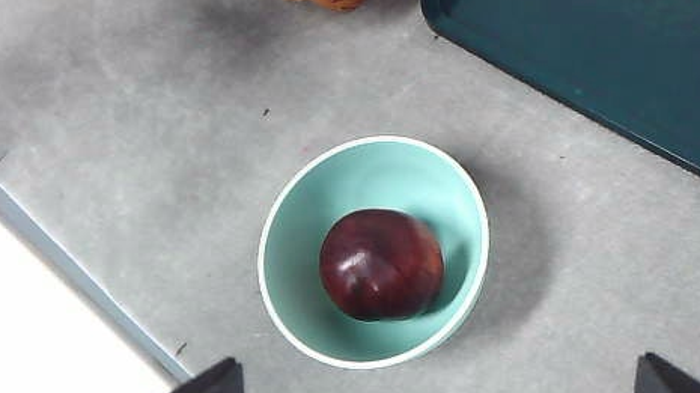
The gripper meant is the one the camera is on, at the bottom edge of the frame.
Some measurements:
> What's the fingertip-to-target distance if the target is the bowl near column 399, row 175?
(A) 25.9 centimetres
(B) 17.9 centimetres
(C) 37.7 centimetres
(A)
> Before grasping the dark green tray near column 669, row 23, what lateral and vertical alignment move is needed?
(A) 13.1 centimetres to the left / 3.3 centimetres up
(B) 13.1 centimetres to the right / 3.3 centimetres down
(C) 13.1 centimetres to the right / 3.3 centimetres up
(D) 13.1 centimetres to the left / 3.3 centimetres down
(C)
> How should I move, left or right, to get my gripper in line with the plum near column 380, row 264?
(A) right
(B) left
(B)
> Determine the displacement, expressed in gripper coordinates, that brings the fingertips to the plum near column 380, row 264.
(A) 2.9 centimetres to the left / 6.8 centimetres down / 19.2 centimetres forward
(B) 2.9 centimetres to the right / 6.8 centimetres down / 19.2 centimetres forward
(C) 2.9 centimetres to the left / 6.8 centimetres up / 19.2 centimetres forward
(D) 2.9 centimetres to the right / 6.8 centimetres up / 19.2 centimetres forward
(A)
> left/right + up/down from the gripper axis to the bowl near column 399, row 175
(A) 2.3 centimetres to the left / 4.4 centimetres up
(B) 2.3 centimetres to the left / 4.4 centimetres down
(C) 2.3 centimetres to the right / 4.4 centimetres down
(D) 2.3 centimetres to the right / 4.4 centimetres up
(B)
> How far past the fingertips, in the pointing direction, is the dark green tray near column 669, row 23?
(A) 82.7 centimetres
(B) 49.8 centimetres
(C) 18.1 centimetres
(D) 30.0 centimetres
(D)
